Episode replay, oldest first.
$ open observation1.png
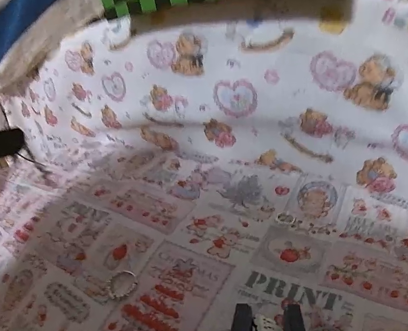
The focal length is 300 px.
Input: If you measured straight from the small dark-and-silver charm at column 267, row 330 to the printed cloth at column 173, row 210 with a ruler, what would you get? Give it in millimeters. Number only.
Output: 129
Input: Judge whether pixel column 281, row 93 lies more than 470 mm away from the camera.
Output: nope
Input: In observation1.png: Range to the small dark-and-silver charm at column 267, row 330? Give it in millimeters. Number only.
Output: 101
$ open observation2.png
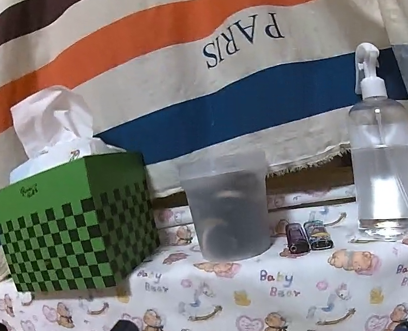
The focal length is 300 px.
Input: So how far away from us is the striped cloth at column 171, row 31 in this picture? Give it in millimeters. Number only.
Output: 362
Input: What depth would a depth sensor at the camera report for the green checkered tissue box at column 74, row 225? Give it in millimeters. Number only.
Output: 279
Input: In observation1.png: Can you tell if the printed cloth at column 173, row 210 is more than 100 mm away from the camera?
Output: yep
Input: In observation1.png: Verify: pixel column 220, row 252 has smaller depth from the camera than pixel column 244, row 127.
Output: yep
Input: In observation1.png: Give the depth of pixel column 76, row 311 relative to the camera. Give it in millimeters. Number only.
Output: 159
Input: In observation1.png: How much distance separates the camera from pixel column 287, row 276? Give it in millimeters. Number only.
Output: 151
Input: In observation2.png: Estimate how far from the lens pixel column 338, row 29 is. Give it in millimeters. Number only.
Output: 298
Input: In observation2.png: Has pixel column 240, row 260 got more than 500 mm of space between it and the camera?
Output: nope
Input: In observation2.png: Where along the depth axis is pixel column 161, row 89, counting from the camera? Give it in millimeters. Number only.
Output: 369
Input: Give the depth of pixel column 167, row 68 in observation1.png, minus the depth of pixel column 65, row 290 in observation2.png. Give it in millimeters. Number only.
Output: -57
